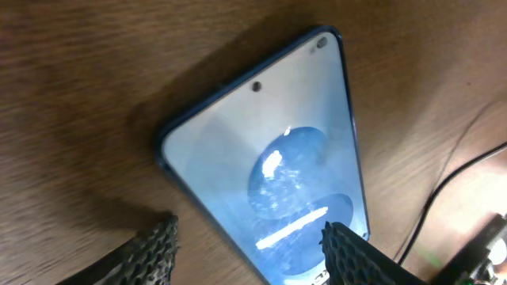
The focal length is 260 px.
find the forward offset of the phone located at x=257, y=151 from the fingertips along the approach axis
0.6 inches.
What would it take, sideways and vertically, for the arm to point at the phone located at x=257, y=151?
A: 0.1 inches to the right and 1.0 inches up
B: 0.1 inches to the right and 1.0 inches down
A
